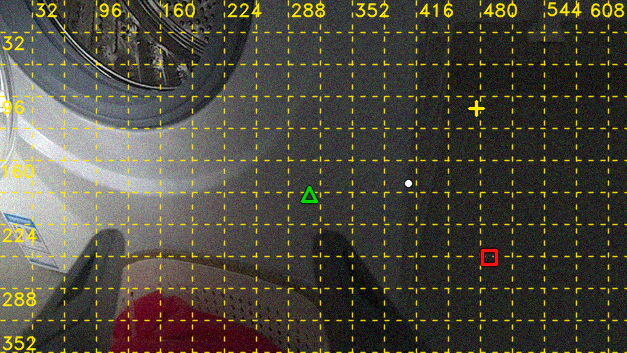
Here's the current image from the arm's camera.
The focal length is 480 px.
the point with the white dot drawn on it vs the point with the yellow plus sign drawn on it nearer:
The point with the white dot drawn on it
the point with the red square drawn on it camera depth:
75.8 cm
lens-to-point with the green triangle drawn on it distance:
47.3 cm
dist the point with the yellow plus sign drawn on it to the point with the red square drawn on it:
48.5 cm
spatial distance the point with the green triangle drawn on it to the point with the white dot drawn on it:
8.9 cm
